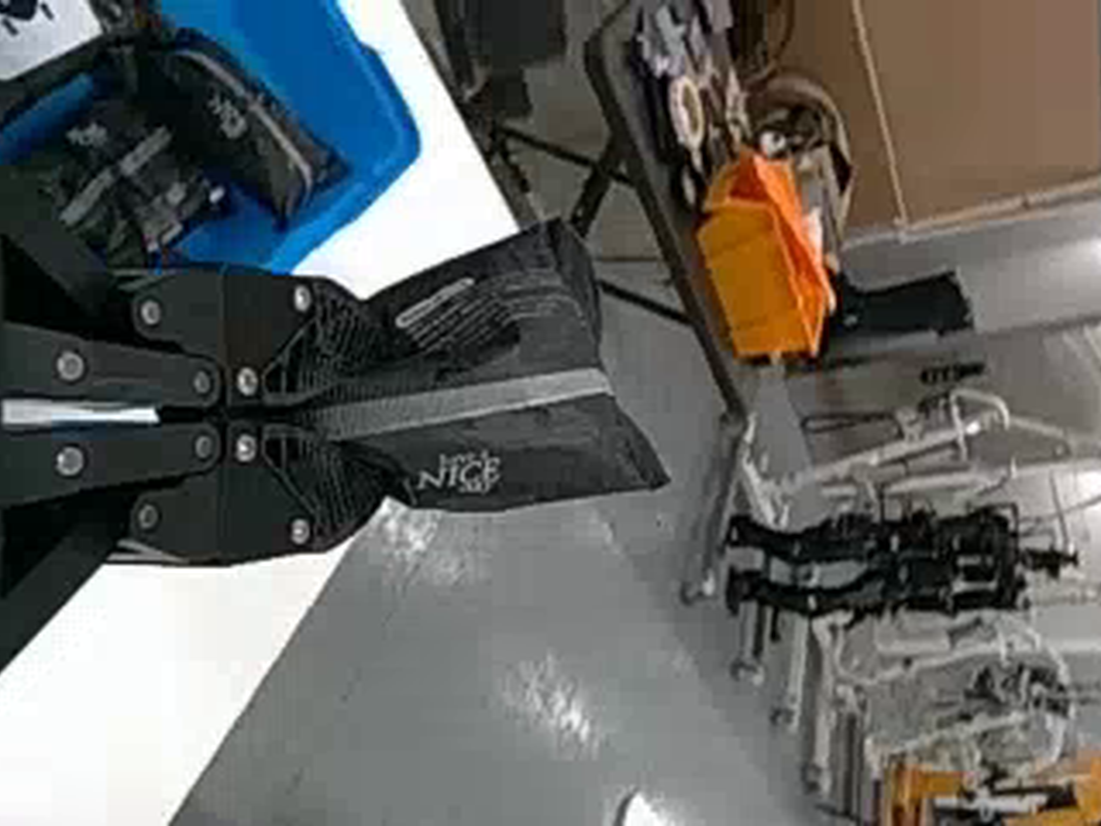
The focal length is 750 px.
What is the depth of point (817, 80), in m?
3.333
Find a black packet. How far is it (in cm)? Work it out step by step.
Pixel: (232, 125)
Endpoints: (197, 156), (263, 86)
Size in the image = √((263 - 197)² + (156 - 86)²) = 96 px
Actual size ≈ 5.6 cm
Depth = focal length · actual size / size in the image = 750 · 5.6 / 96 = 43.8 cm
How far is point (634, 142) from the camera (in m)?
1.202
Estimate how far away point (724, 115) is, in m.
1.546
